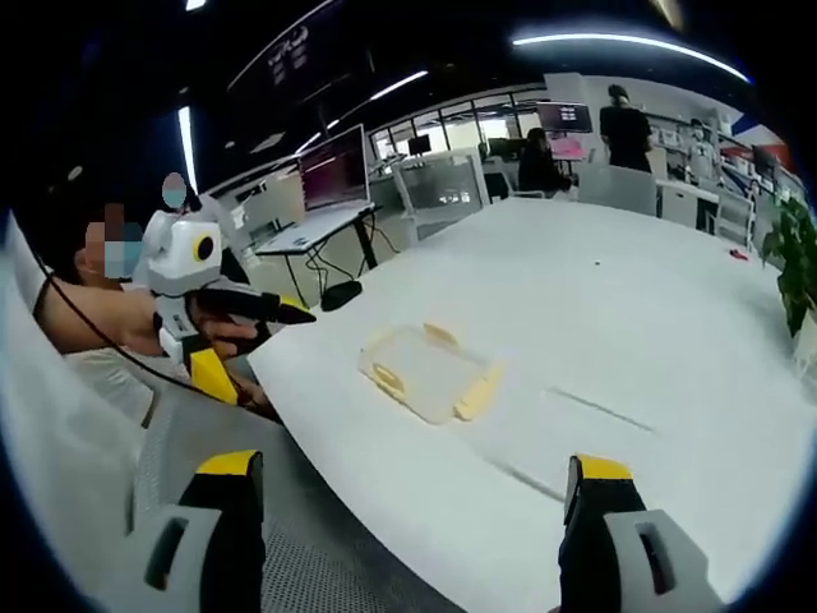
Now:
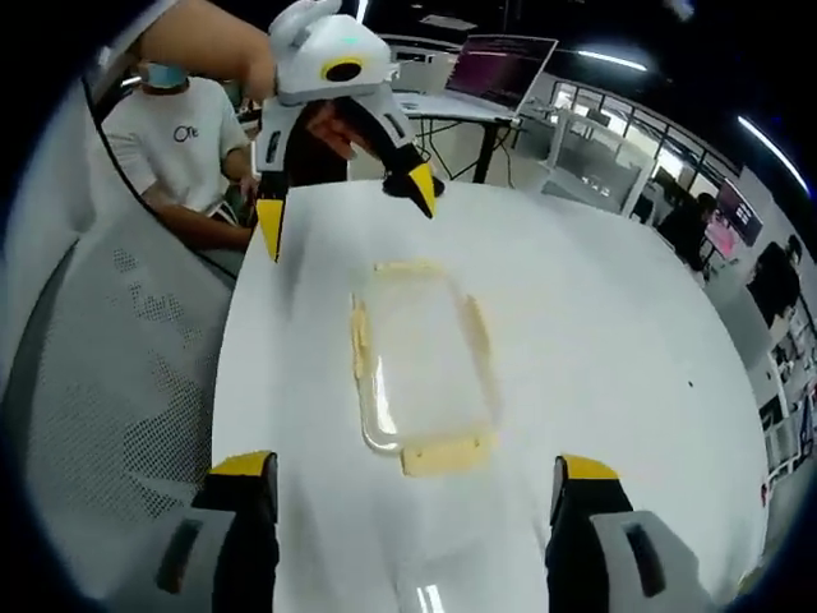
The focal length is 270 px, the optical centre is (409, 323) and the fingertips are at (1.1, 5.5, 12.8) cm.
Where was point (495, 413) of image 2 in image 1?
[482, 362]
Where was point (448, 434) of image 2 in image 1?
[468, 385]
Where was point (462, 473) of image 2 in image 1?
[493, 397]
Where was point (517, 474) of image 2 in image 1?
[522, 377]
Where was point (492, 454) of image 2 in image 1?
[498, 378]
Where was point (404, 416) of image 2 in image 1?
[439, 397]
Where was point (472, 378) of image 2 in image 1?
[458, 357]
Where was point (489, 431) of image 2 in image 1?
[486, 370]
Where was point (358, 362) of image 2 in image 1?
[394, 392]
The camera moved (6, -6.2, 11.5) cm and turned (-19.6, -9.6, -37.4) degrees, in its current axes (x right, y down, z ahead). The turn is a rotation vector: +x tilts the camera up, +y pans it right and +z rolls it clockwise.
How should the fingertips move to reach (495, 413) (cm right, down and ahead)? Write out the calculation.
Match in image 1: (482, 362)
Lens distortion: small
Without the rotation = (482, 362) rotated by (19.6, 9.6, 37.4) degrees = (517, 328)
Disparity in y = 328 - 413 = -85 px
Pixels from centre = 328 - 323 = 5 px
Depth = (focal length × move down - pixels from centre × move ahead) / disparity = (270 × (-6.2) - 5 × 11.5) / (-85) = (-1674 - 57.5) / (-85) = -1731.5 / (-85) = 20.4 cm
Right of the camera ≈ 7.0 cm
Down from the camera ≈ 7.3 cm
From the fingertips = (right, down, depth) - fingertips = (7.0, 7.3, 20.4) - (1.1, 5.5, 12.8) = (5.9, 1.8, 7.6) cm
If I closed now, would that point be between the fingertips? no
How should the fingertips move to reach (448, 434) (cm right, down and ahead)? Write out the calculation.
Match in image 1: (468, 385)
Lens distortion: small
Without the rotation = (468, 385) rotated by (19.6, 9.6, 37.4) degrees = (490, 336)
Disparity in y = 336 - 434 = -98 px
Pixels from centre = 336 - 323 = 13 px
Depth = (focal length × move down - pixels from centre × move ahead) / disparity = (270 × (-6.2) - 13 × 11.5) / (-98) = (-1674 - 149.5) / (-98) = -1823.5 / (-98) = 18.6 cm
Right of the camera ≈ 2.8 cm
Down from the camera ≈ 8.2 cm
From the fingertips = (right, down, depth) - fingertips = (2.8, 8.2, 18.6) - (1.1, 5.5, 12.8) = (1.7, 2.7, 5.8) cm
If I closed now, would that point be between the fingertips? no
